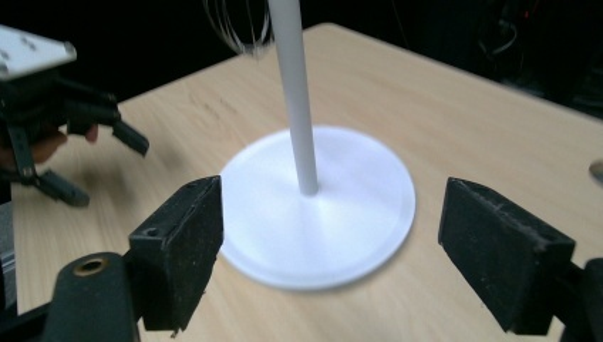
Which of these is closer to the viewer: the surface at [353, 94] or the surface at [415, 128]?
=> the surface at [415, 128]
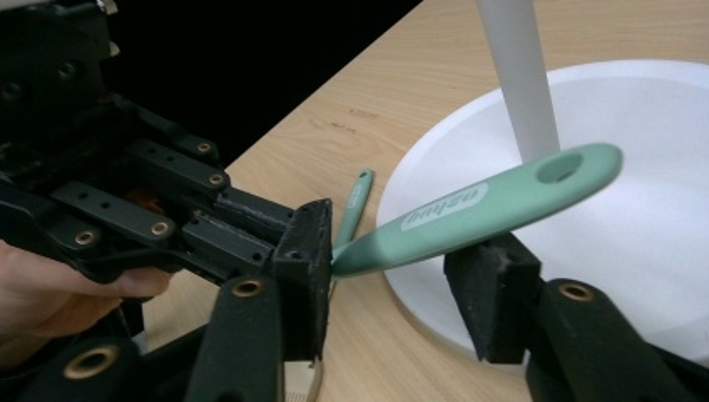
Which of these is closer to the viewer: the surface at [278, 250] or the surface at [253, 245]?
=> the surface at [278, 250]
